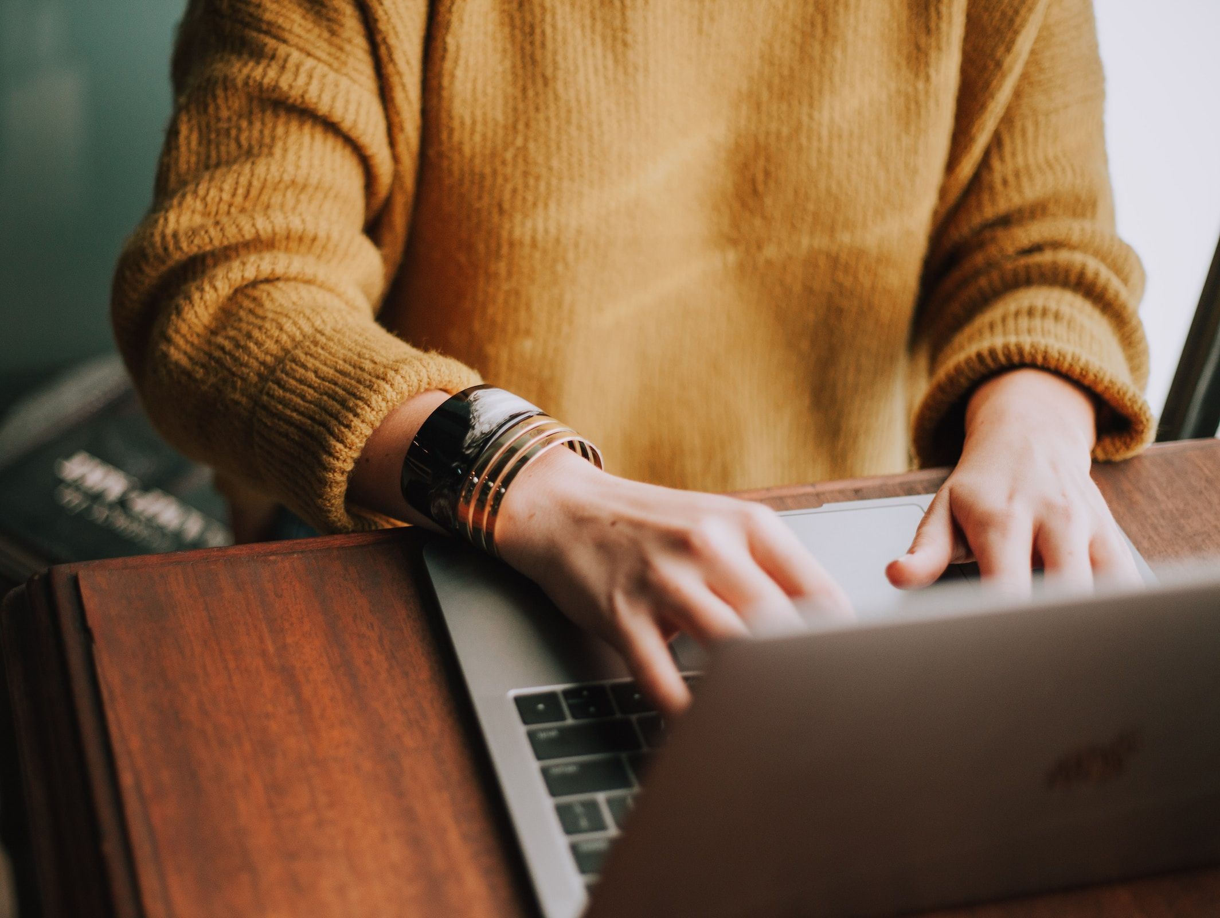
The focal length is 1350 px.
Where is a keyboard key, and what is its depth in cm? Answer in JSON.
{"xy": [585, 739], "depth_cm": 50.0}
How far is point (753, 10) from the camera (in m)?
0.792
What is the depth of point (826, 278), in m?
0.873
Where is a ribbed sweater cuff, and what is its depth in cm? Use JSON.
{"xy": [1042, 348], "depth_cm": 70.4}
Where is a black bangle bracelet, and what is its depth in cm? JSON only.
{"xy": [455, 448], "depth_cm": 58.8}
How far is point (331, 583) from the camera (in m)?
0.555
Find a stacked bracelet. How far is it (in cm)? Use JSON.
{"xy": [480, 459], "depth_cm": 58.2}
